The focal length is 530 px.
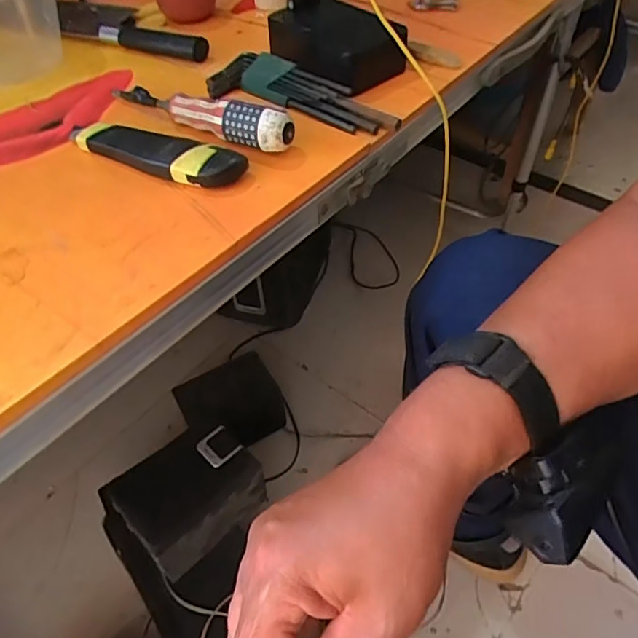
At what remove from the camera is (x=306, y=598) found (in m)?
0.212

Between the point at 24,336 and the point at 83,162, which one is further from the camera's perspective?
the point at 83,162

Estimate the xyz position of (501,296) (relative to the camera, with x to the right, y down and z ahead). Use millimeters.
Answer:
(116, -15, 339)

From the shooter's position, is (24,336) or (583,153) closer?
(24,336)

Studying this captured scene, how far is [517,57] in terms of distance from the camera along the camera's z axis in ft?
1.808

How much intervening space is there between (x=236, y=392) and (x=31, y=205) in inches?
18.93

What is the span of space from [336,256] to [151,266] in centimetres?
85.0

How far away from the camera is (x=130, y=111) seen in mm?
457

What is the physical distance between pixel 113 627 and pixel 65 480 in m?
0.233

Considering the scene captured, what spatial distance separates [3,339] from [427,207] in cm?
99.8

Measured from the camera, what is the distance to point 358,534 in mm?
217

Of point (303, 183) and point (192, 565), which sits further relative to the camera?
point (192, 565)

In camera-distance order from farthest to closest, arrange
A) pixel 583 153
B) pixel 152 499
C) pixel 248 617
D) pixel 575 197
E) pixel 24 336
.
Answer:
1. pixel 583 153
2. pixel 575 197
3. pixel 152 499
4. pixel 24 336
5. pixel 248 617

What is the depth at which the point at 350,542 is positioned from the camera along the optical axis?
215 mm

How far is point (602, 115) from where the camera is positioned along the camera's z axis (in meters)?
1.336

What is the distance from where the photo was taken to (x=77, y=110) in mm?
454

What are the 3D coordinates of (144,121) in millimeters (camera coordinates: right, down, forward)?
(-149, -168, 453)

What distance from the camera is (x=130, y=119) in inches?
17.99

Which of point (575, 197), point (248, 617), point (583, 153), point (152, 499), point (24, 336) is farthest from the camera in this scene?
point (583, 153)

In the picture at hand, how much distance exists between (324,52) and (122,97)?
17.8 cm

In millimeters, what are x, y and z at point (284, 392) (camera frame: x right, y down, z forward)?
(-56, 119, 853)

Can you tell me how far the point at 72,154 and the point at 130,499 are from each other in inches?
13.88

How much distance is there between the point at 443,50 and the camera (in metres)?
0.504
